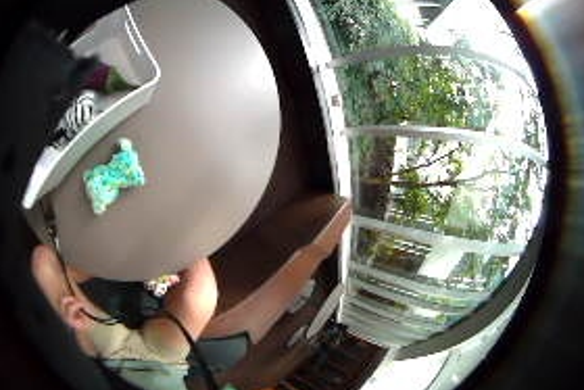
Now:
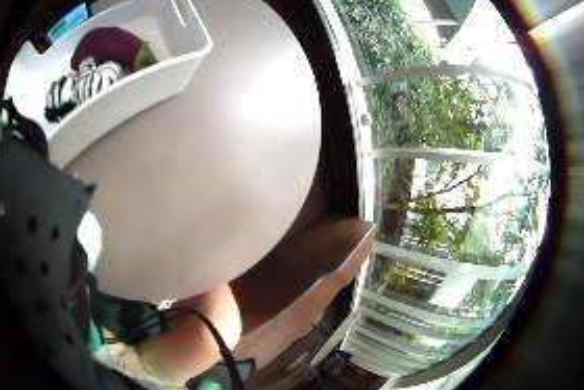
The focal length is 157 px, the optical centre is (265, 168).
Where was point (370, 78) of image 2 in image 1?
[342, 59]
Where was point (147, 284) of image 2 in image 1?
[141, 264]
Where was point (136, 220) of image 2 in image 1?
[126, 211]
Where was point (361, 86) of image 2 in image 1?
[332, 67]
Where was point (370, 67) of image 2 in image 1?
[342, 48]
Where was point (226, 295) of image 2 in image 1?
[206, 268]
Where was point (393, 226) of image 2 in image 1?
[375, 199]
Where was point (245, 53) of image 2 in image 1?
[201, 57]
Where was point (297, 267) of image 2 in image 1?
[277, 242]
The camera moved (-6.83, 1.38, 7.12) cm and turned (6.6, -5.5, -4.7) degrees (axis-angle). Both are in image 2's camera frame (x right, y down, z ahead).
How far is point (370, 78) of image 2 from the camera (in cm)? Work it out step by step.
In image 1: (342, 59)
Lens distortion: too large to triangulate
Depth by eye ≈ 109.0 cm
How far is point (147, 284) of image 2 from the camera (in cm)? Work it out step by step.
In image 1: (141, 264)
Lens distortion: too large to triangulate
Depth by eye ≈ 23.6 cm
